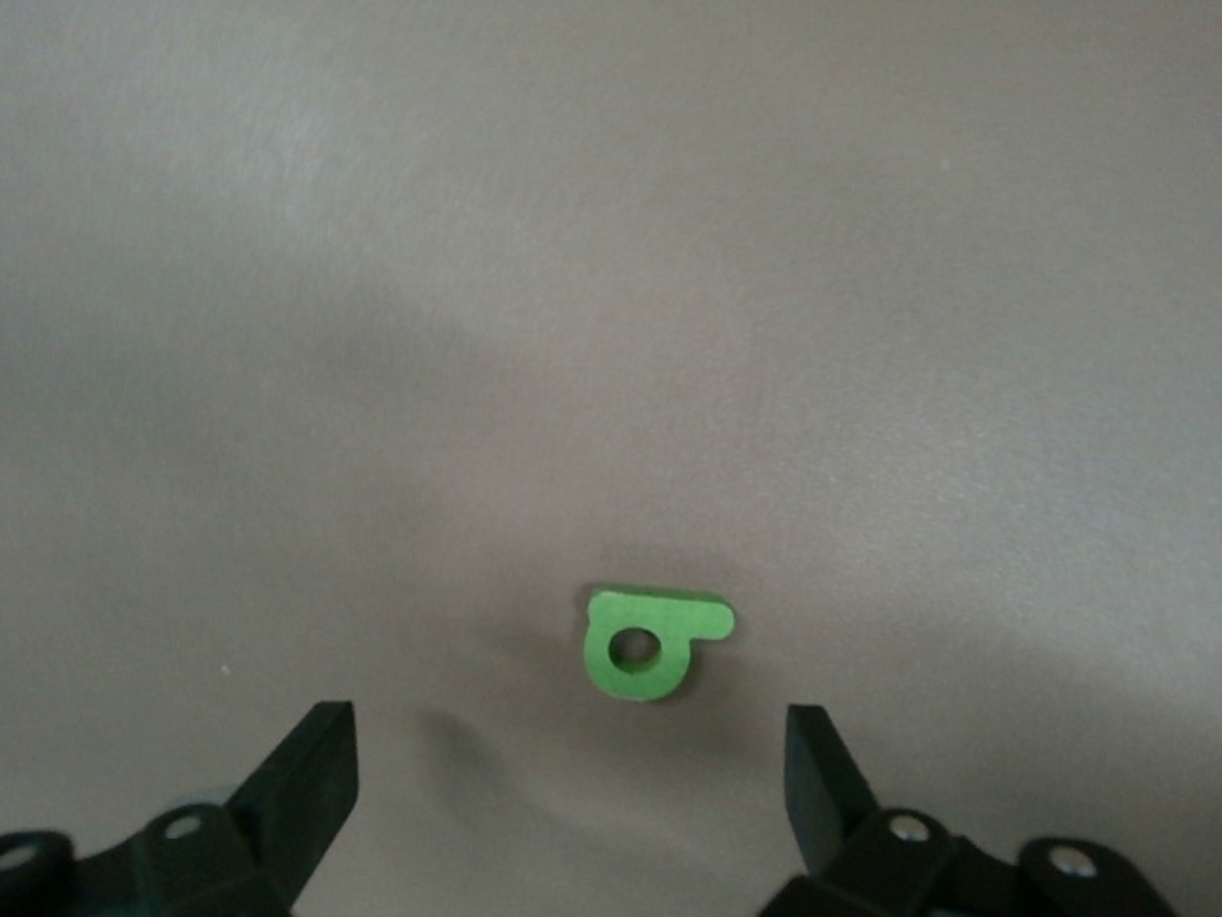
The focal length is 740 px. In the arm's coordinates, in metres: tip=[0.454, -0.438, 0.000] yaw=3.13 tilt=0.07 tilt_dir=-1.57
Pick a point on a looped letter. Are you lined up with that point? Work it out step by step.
Looped letter: at (652, 644)
Spot straight below the gripper: (572, 734)
Offset right in the image ≈ 0.019 m
Offset up in the image ≈ 0.021 m
Image right, in the arm's axes = (cos(yaw), sin(yaw)) = (cos(3.13), sin(3.13)) = (-1.000, 0.012)
Image up, in the arm's axes = (-sin(yaw), cos(yaw)) = (-0.012, -1.000)
Move = offset right × image right + offset up × image up = 0.019 × (-1.000, 0.012) + 0.021 × (-0.012, -1.000) = (-0.019, -0.021) m
Target = tip + move = (0.454, -0.438) + (-0.019, -0.021) = (0.435, -0.459) m
Length of the move = √((-0.019)² + (-0.021)²) = 0.028 m
Lined up (within 0.02 m)? 0.028 ≥ 0.02, so no
